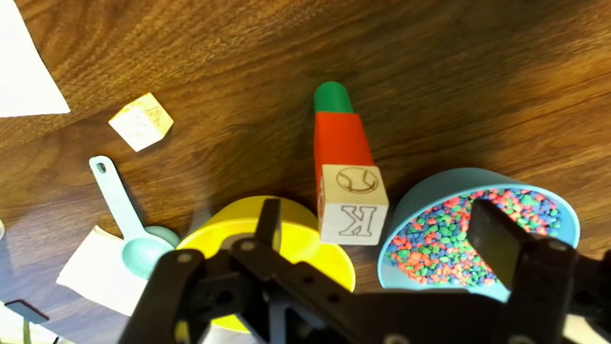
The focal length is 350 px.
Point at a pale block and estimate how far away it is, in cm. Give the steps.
Pixel: (143, 122)
Edge pixels: (123, 138), (162, 107)
Apparent size = √((162 − 123)² + (138 − 107)²) = 50 px
Actual size ≈ 3.9 cm
Distance = focal length × actual size / apparent size = 350 × 3.9 / 50 = 27.3 cm
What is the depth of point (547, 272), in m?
0.094
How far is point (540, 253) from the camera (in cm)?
11.1
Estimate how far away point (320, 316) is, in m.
0.079
